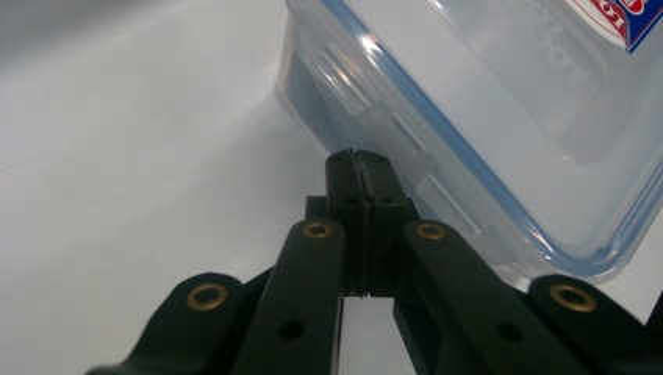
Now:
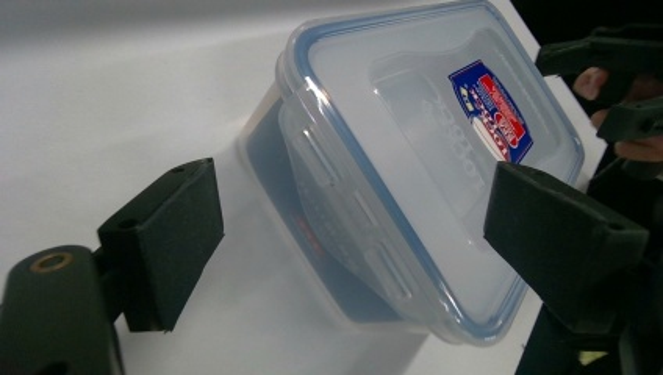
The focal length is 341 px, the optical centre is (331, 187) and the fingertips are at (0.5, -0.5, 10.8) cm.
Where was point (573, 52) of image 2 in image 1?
out of view
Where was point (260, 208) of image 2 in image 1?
[312, 151]
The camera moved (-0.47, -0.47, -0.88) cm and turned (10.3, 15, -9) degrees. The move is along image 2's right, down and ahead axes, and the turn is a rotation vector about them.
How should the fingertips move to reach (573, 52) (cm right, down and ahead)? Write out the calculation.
Match in image 1: out of view, so can't triangulate
Depth by eye ≈ 26.2 cm
Right of the camera ≈ 18.8 cm
Down from the camera ≈ -10.6 cm
Offset = (right, down, depth) − fingertips = (18.8, -10.6, 26.2) − (0.5, -0.5, 10.8) = (18.3, -10.1, 15.4) cm
Would closing now pinch that exact spot? no
